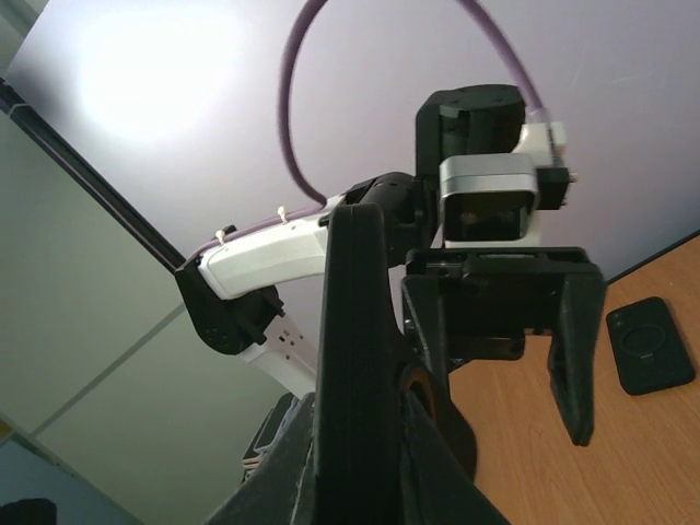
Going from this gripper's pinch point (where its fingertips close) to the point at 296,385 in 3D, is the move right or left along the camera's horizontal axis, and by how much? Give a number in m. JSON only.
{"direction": "left", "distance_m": 0.066}

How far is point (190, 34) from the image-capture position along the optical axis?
681 mm

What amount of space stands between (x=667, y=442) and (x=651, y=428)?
23 millimetres

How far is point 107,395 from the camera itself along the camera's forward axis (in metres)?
1.182

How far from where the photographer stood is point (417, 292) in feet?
0.738

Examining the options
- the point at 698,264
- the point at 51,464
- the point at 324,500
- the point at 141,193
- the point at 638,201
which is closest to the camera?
the point at 324,500

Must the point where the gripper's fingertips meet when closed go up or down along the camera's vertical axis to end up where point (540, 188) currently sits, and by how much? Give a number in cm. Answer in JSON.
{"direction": "up", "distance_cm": 6.6}

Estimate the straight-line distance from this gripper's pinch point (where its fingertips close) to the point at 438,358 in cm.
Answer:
11.3

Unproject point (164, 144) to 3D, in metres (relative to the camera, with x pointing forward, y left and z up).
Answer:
(0.770, 0.334, 0.209)

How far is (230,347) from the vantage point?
492 mm

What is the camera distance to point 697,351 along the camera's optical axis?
497 mm

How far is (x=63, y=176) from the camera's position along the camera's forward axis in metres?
0.899

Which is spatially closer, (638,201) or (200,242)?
(638,201)

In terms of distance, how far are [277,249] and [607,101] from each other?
578 mm

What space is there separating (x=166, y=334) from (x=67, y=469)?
71.4 centimetres

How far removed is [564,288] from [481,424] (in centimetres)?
49.6

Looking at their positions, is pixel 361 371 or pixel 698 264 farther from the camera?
pixel 698 264

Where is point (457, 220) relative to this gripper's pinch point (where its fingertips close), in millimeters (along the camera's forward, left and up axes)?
(114, -51, 52)

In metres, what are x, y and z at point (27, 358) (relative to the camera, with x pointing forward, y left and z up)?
(1.154, 0.878, -0.267)

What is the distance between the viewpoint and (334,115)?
71.2 centimetres

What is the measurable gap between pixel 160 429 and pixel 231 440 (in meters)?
0.212

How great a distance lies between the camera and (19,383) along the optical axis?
1.201m

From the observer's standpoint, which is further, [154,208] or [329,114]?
[154,208]

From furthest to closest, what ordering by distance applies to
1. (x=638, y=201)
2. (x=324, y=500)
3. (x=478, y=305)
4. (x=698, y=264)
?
(x=638, y=201) > (x=698, y=264) > (x=478, y=305) > (x=324, y=500)

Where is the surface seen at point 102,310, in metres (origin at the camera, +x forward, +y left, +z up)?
(1.051, 0.612, -0.123)

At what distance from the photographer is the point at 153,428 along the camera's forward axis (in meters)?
1.216

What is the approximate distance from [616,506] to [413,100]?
0.592 m
